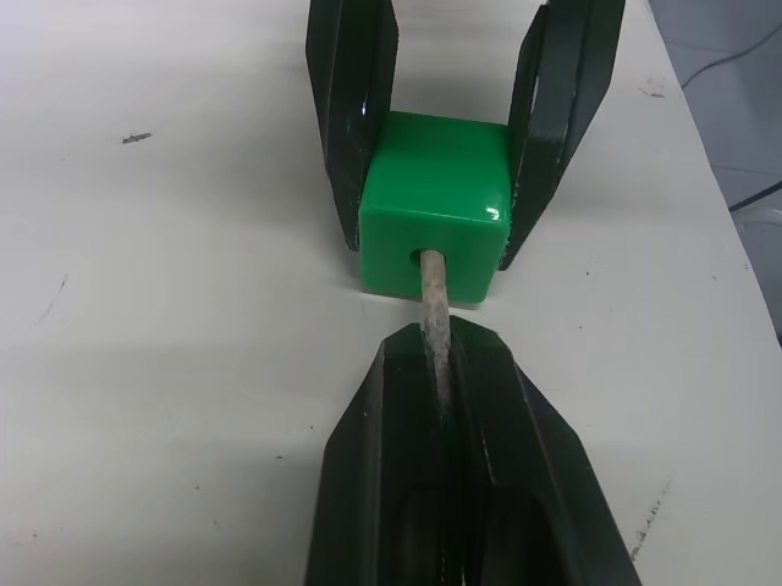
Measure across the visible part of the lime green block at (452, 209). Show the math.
Real size ~ 2.6 cm
Edge pixels: (362, 200), (509, 216)
Size in pixels = sqrt((509 - 362)**2 + (216 - 200)**2) = 148 px
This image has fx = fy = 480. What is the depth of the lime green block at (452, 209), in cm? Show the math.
Depth = focal length * real size / size in pixels = 480 * 2.6 / 148 = 8.4 cm
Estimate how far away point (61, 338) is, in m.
0.095
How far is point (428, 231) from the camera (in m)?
0.088
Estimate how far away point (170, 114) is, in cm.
12.9
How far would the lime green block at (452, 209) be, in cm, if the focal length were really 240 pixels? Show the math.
Depth = focal length * real size / size in pixels = 240 * 2.6 / 148 = 4.2 cm
